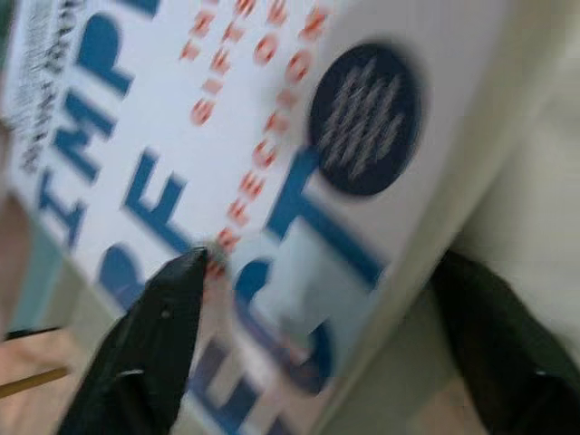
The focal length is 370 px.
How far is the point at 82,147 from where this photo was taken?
13.7cm

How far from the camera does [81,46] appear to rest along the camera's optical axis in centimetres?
13.3

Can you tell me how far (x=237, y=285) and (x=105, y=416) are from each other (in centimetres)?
5.0

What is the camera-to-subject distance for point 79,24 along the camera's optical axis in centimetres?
13.2

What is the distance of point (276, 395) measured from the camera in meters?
0.101

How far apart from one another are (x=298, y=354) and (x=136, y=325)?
4.2cm

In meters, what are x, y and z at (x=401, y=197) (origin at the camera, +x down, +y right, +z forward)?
(-0.003, 0.023, 0.074)

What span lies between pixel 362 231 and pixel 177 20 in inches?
3.22

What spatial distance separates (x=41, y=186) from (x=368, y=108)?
0.468 feet

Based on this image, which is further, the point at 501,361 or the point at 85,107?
the point at 85,107

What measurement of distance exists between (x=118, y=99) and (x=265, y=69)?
0.061m

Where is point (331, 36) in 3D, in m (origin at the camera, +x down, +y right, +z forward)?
(-0.039, 0.009, 0.081)

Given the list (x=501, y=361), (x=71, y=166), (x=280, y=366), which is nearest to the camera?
(x=501, y=361)

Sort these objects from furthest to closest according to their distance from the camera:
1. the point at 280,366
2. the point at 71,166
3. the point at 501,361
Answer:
the point at 71,166 > the point at 280,366 > the point at 501,361

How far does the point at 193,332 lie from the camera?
0.297 ft

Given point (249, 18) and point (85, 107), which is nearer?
point (249, 18)

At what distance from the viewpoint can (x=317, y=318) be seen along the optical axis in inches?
3.58

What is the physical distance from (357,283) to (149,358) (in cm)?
4.5

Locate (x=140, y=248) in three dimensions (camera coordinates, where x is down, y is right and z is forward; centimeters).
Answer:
(1.2, -5.0, 12.6)

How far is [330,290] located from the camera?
8.8 cm

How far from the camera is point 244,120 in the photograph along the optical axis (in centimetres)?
9.8

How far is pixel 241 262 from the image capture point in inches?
4.13

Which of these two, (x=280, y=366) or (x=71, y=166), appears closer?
(x=280, y=366)
